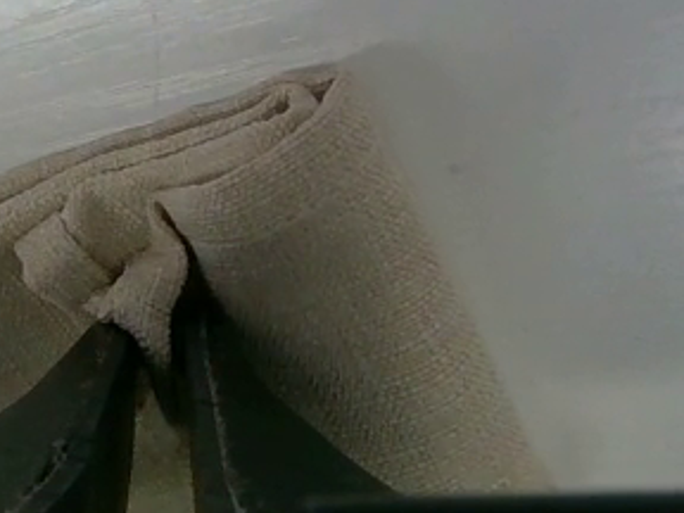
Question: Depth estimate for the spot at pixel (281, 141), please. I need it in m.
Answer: 0.133 metres

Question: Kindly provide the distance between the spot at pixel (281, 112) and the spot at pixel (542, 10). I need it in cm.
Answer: 3.7 centimetres

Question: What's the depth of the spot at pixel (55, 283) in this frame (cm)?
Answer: 14.6 centimetres

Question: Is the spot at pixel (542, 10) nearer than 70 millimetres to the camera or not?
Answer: No

